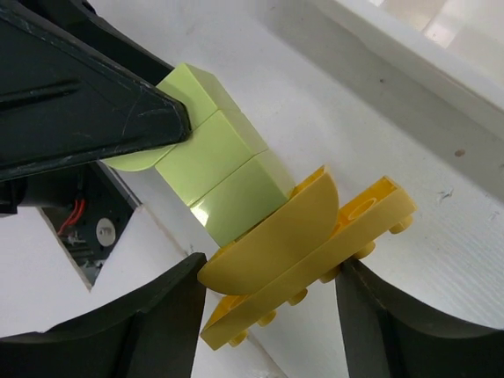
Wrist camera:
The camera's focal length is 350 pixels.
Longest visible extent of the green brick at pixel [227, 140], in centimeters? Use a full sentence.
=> Physically, the green brick at pixel [227, 140] is about 3.8cm in length.
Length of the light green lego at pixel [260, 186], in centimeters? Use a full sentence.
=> In the real world, the longest dimension of the light green lego at pixel [260, 186] is about 3.7cm.
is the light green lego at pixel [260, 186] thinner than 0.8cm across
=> No
